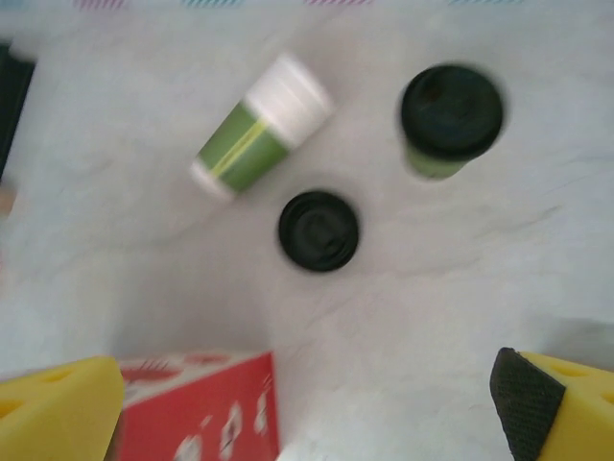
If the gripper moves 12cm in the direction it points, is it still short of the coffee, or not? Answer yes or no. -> Yes.
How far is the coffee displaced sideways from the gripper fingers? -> Right by 11.9cm.
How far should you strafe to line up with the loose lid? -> Right by 1.5cm.
